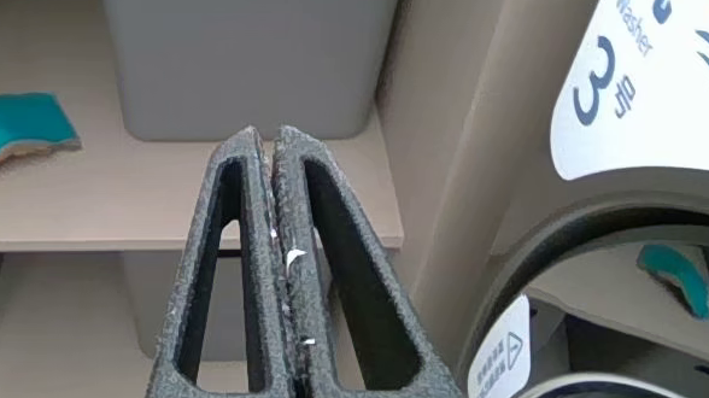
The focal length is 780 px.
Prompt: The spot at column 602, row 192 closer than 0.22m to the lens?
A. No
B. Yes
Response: A. No

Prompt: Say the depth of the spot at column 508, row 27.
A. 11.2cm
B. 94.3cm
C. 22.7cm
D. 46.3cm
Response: D. 46.3cm

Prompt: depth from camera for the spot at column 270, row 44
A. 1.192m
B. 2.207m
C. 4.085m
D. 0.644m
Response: D. 0.644m

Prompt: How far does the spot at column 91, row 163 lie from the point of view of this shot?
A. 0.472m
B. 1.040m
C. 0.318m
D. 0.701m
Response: D. 0.701m

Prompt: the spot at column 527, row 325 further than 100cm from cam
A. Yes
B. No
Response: B. No

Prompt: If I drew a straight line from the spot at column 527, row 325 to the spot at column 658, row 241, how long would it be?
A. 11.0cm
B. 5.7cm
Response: A. 11.0cm

